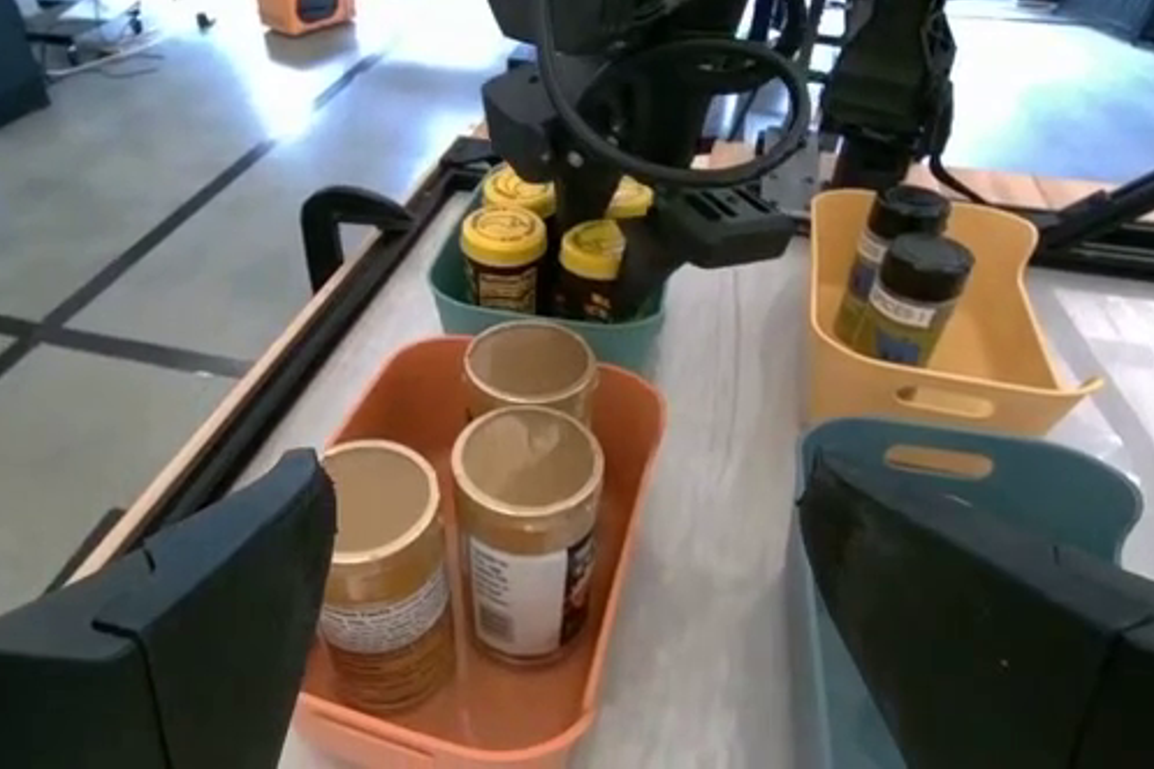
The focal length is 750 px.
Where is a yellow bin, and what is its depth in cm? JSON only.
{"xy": [988, 387], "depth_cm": 36.9}
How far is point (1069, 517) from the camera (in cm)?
33.9
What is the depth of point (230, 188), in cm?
254.4
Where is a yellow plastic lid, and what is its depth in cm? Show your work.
Pixel: (504, 232)
Edges: (462, 237), (545, 237)
Apparent span = 545 − 462 = 83 px
Actual span ≈ 4.8 cm
Distance from the camera = focal length × actual span / apparent span = 750 × 4.8 / 83 = 43.4 cm
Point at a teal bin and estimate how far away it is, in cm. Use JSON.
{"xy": [1050, 489], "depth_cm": 34.0}
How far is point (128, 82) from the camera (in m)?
3.359
